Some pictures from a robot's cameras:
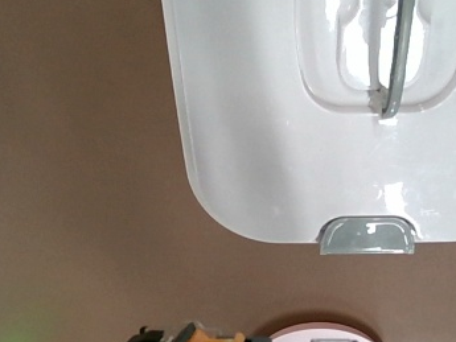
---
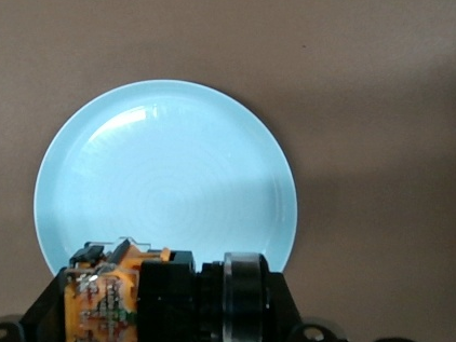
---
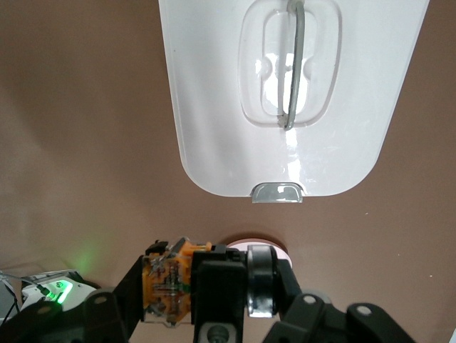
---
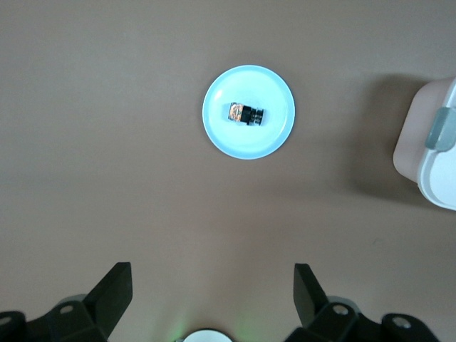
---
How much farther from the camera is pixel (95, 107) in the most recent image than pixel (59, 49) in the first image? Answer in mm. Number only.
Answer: 121
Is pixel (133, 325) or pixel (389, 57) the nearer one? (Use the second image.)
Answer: pixel (133, 325)
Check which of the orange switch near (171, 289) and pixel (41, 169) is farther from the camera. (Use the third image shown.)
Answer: pixel (41, 169)
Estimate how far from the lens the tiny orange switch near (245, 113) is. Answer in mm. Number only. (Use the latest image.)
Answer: 542
